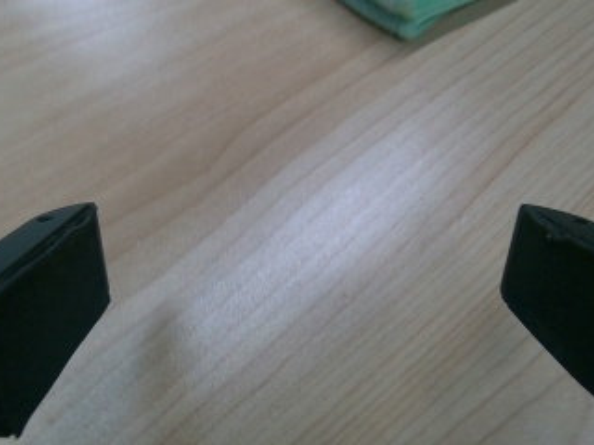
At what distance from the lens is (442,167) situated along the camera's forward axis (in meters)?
0.147

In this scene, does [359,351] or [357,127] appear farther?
[357,127]

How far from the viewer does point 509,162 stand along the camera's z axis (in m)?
0.150

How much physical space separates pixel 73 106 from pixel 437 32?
6.15 inches

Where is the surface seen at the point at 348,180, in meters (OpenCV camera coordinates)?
(0.018, -0.015, 0.143)

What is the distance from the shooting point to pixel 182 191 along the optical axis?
0.138 meters

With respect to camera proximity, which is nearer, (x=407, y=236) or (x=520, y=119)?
(x=407, y=236)

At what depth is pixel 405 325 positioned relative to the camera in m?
0.121

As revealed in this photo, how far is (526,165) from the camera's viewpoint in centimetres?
14.9

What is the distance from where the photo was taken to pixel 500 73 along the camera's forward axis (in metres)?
0.170

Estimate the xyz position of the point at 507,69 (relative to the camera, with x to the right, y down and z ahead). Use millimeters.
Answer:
(88, -64, 171)

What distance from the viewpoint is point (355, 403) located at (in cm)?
11.1

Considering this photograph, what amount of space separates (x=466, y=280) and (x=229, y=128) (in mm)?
98

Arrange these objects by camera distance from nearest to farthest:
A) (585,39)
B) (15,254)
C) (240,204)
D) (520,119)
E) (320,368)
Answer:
1. (15,254)
2. (320,368)
3. (240,204)
4. (520,119)
5. (585,39)

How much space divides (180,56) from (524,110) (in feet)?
0.461

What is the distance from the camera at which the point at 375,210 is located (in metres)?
0.138

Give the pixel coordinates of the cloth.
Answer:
[411, 15]

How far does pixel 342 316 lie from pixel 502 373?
4.7cm
